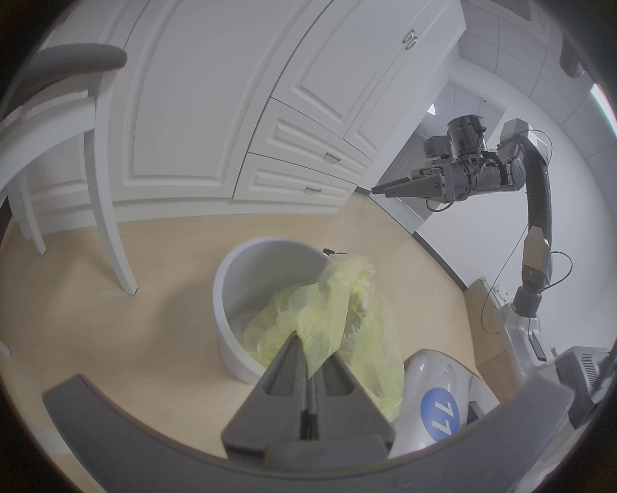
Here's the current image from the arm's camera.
**How much farther from the camera is pixel column 434, row 284 than pixel column 177, row 156?
1: 927 millimetres
2: 433 millimetres**
1

**checking depth order, pixel column 411, row 247 or pixel column 187, row 272 nearer the camera?
1: pixel column 411, row 247
2: pixel column 187, row 272**
2

**In the actual world, pixel column 168, row 280 is how far from pixel column 434, row 284?
1: 479 millimetres
2: 923 millimetres
3: 1777 millimetres
4: 3421 millimetres**
3

**Find the real distance, not the image one, between pixel column 187, row 272 and pixel column 205, row 289.
1: 266 millimetres
2: 172 millimetres
3: 72 millimetres
4: 111 millimetres**
3

**Pixel column 168, row 280 and pixel column 330, row 237: which of them is farther from the lens?
1: pixel column 330, row 237
2: pixel column 168, row 280**
1

